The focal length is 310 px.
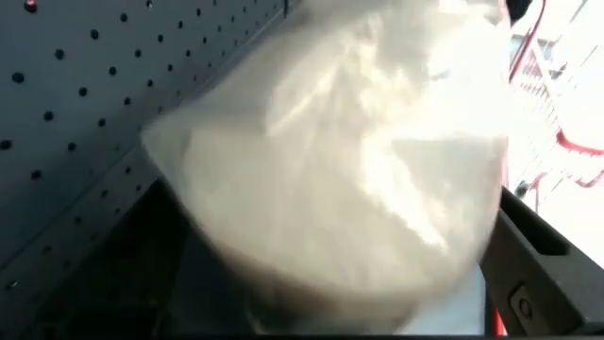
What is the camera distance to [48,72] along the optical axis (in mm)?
190

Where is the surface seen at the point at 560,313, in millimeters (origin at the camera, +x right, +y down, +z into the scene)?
(58, 30, 69)

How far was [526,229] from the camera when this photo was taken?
3.44 inches

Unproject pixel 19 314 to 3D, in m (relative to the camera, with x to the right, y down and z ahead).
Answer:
(-0.192, 0.096, 0.215)

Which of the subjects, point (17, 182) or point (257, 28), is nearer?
point (17, 182)

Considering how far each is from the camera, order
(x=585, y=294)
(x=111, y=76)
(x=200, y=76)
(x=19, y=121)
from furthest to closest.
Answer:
(x=200, y=76) > (x=111, y=76) > (x=19, y=121) > (x=585, y=294)

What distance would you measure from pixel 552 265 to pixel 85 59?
26.1 centimetres

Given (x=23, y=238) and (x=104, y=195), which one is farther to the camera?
(x=104, y=195)

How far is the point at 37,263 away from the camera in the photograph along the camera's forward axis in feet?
0.710

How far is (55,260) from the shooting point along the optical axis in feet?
0.746

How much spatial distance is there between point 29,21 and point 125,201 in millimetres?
144

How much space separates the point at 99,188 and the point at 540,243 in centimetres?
27.4

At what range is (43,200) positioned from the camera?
0.685 ft

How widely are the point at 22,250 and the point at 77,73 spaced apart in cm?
12.2

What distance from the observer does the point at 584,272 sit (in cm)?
7.3

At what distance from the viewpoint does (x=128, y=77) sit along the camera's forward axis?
0.781 ft

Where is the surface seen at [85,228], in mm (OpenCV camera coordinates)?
(-166, 41, 242)

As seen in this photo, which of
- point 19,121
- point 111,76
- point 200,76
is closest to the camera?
point 19,121

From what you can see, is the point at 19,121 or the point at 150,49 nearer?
the point at 19,121

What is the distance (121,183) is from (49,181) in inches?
2.18

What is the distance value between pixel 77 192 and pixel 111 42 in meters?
0.110

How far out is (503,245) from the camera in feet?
0.287

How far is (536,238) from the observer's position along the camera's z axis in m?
0.085
